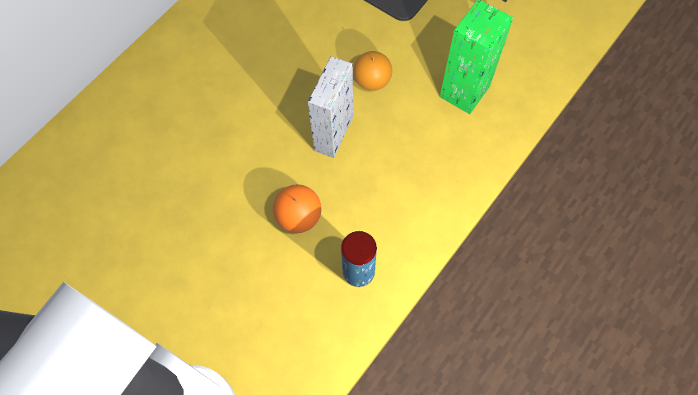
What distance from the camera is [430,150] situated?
1.20m

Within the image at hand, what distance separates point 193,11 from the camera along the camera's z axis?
132.1 cm

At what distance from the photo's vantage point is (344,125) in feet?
3.87

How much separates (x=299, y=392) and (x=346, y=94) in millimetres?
481

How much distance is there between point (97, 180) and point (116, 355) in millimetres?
656

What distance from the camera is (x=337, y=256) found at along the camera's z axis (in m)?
1.13

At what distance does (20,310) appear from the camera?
3.607 feet

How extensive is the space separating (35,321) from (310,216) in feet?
1.77

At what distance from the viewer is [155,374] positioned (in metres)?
0.74

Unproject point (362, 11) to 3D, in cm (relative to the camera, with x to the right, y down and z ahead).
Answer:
(2.6, -36.2, 131.5)

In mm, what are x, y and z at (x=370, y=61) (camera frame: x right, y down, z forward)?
(39, -242, 1194)

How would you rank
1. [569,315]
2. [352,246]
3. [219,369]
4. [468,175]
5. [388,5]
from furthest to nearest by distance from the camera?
[569,315] → [388,5] → [468,175] → [219,369] → [352,246]

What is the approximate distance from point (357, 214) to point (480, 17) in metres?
0.38

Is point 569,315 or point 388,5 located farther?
point 569,315

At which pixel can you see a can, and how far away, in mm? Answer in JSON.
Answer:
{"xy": [359, 258], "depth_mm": 986}

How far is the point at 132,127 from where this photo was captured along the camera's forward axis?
1.22m

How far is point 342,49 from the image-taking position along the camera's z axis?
4.207 feet

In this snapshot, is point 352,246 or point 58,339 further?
point 352,246
